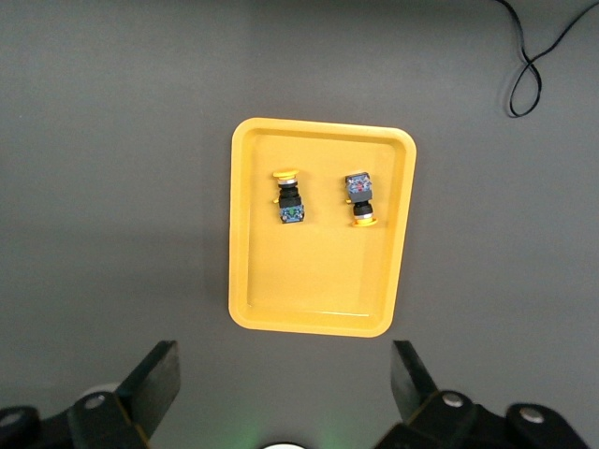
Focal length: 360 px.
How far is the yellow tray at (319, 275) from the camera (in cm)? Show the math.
Real size ≈ 33.3 cm
Edges: (310, 332), (325, 124)
Size in pixels = √((325 - 310)² + (332 - 124)²) = 209 px
Distance = focal length · real size / size in pixels = 360 · 33.3 / 209 = 57.4 cm
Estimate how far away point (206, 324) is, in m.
0.626
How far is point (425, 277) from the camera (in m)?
0.594
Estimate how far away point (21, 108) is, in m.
0.544
